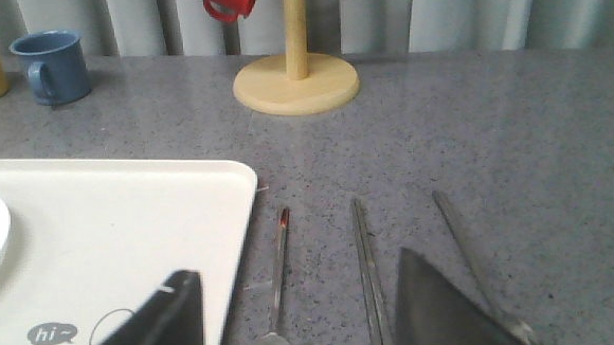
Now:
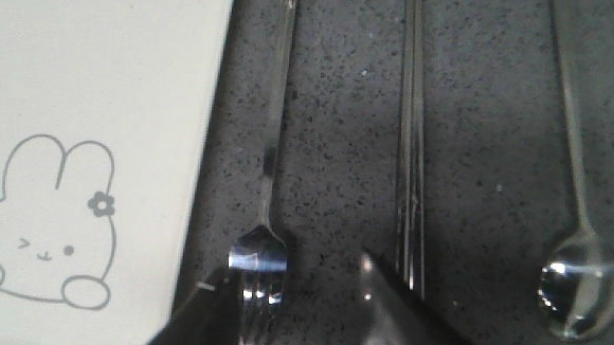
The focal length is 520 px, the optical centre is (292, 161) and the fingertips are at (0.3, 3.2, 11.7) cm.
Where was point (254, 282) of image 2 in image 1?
out of view
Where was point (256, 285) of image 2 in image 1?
out of view
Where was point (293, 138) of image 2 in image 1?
[291, 293]
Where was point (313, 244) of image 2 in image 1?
out of view
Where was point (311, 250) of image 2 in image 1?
out of view
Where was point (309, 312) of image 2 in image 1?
out of view
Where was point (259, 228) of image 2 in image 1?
[271, 336]
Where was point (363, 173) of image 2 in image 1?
[342, 307]
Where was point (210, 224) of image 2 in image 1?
out of view
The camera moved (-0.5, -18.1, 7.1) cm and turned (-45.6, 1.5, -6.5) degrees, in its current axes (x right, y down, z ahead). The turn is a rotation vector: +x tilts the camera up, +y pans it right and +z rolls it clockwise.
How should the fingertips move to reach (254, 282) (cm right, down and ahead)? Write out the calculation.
In image 1: out of view, so can't triangulate
Depth ~ 22.0 cm
Right of the camera = (x - centre x) * depth / focal length = (254 - 292) * 22.0 / 520 = -1.6 cm
Down from the camera = (y - centre y) * depth / focal length = (282 - 161) * 22.0 / 520 = 5.1 cm
Offset = (right, down, depth) - fingertips = (-1.6, 5.1, 22.0) - (0.3, 3.2, 11.7) = (-1.9, 1.9, 10.3) cm
Between the fingers? no
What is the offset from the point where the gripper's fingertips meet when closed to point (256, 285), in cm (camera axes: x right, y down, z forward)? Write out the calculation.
In image 1: out of view, so can't triangulate
Depth ~ 22.0 cm
Right of the camera = (x - centre x) * depth / focal length = (256 - 292) * 22.0 / 520 = -1.5 cm
Down from the camera = (y - centre y) * depth / focal length = (285 - 161) * 22.0 / 520 = 5.2 cm
Offset = (right, down, depth) - fingertips = (-1.5, 5.2, 22.0) - (0.3, 3.2, 11.7) = (-1.8, 2.0, 10.3) cm
Between the fingers? no
